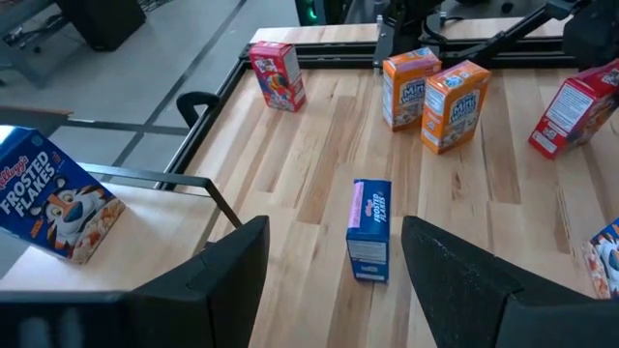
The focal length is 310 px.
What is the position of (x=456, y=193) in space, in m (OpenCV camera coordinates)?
(0.207, 0.025, 0.448)

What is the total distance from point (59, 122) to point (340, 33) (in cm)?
265.0

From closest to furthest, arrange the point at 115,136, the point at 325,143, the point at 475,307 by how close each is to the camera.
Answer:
the point at 475,307
the point at 325,143
the point at 115,136

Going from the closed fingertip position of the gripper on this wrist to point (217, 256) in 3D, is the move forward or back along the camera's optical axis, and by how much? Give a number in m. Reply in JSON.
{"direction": "back", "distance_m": 0.036}

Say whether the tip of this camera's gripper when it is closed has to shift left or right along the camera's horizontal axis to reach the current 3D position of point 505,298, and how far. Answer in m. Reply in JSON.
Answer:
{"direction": "right", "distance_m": 0.026}

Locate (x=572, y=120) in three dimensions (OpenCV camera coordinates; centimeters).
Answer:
(33.3, -7.2, 39.6)

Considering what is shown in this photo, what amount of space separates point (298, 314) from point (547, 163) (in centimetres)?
41.1

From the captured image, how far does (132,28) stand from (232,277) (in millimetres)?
3947

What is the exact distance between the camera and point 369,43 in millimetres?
690

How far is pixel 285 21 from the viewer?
2791 millimetres

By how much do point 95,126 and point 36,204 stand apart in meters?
2.512

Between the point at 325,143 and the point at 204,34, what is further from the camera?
the point at 204,34

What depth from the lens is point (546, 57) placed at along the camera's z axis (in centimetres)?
56.3

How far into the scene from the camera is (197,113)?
2.269ft

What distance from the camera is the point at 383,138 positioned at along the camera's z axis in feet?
1.761

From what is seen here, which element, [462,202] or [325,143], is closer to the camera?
[462,202]

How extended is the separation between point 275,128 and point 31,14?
354.0 centimetres

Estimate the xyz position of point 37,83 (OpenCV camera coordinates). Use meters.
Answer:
(-2.580, -0.876, 2.917)

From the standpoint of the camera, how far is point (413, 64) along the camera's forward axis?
449 millimetres

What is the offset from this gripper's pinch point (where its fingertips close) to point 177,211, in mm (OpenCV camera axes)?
(-151, 17, 219)

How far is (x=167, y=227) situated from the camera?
0.318 metres

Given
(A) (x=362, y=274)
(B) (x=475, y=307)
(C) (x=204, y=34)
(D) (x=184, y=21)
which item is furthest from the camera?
(D) (x=184, y=21)

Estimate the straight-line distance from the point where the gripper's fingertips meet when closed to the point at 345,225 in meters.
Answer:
0.345

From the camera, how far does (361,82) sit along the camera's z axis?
64.1cm

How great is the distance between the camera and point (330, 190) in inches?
19.33

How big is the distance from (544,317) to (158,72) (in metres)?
3.049

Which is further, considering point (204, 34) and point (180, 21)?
point (180, 21)
